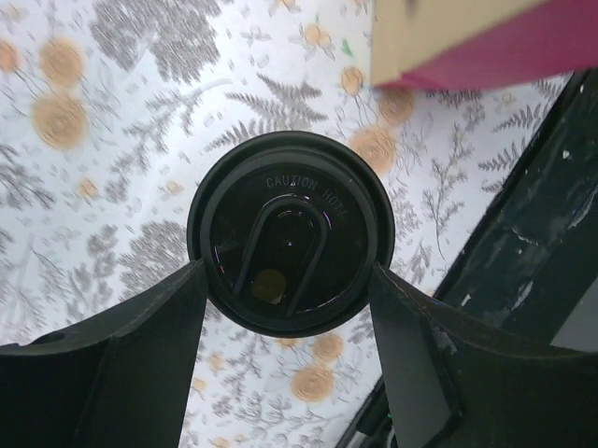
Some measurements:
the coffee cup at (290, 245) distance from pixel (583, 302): 342 mm
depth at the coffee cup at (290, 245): 148 mm
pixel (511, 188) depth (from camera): 313 mm
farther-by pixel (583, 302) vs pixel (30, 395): 289 mm
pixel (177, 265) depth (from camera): 304 mm
